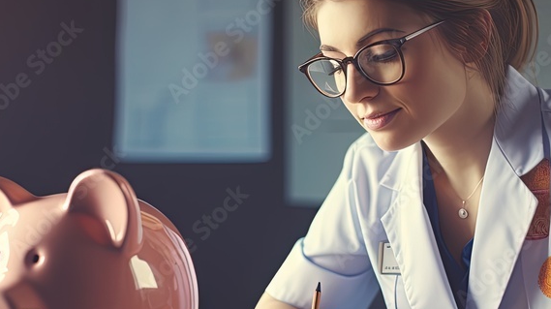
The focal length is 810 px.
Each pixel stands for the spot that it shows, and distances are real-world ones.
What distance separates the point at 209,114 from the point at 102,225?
620mm

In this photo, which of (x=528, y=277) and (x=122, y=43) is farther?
(x=122, y=43)

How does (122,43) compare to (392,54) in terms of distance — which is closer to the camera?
(392,54)

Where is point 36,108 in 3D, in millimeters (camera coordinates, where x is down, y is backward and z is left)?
(-87, -1538, 452)

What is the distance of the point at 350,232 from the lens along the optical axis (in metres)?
1.21

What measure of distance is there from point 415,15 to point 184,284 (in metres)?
0.47

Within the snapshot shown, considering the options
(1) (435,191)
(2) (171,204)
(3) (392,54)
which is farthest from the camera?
(2) (171,204)

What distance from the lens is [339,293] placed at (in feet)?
4.00

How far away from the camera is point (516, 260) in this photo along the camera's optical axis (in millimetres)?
1054

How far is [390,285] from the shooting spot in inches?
46.7

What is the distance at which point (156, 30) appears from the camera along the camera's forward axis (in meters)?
1.35

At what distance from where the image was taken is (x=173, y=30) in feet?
4.43

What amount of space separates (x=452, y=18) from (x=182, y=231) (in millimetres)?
625

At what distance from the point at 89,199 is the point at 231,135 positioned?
2.06 ft

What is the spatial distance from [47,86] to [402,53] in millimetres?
817

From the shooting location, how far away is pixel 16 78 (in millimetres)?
1569

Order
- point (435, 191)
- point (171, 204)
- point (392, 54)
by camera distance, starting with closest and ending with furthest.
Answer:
point (392, 54), point (435, 191), point (171, 204)

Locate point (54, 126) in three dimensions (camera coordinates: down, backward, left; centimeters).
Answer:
(-5, -151, 41)

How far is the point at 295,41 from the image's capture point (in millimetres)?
1271

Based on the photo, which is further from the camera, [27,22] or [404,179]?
[27,22]

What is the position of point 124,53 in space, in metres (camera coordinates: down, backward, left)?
(-0.17, -1.41, 0.26)

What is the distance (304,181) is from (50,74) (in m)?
0.54

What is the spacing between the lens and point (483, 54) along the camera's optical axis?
1.08 meters
